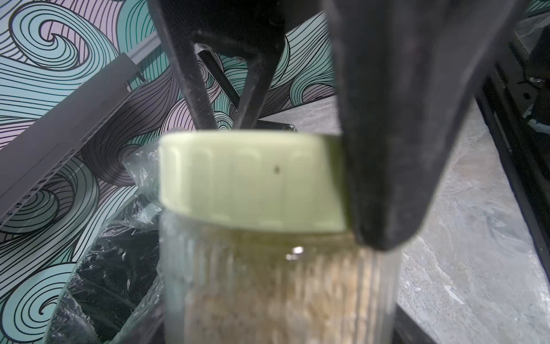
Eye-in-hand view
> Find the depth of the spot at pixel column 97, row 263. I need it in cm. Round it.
27
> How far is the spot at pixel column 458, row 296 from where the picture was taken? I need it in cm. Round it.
24
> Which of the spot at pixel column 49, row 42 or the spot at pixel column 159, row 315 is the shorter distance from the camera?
spot at pixel column 159, row 315
